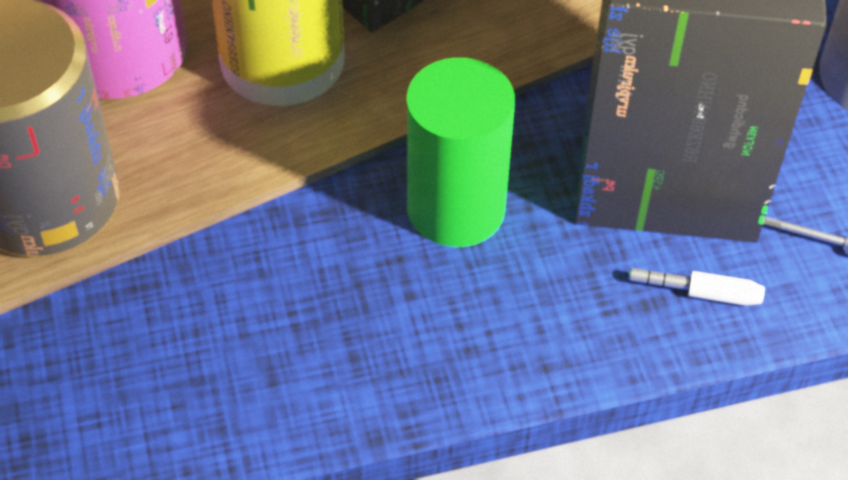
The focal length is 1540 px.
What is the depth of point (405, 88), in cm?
82.2
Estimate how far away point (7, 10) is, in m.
0.702
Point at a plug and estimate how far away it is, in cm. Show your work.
Position in the image: (705, 286)
Opposite edges: (629, 273), (762, 295)
Apparent size = √((762 − 629)² + (295 − 273)²) = 135 px
True size ≈ 6.4 cm
Distance = focal length × true size ÷ apparent size = 1540 × 6.4 ÷ 135 = 73.0 cm
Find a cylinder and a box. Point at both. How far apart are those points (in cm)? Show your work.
Cylinder: at (458, 151), depth ≈ 70.9 cm
Box: at (693, 112), depth ≈ 70.0 cm
Gap in the image plane ≈ 10.8 cm
Depth gap = 70.9 − 70.0 = 0.9 cm
Distance = √(gap in the image plane² + depth gap²) = √(10.8² + 0.9²) = 10.8 cm
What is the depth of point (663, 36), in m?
0.663
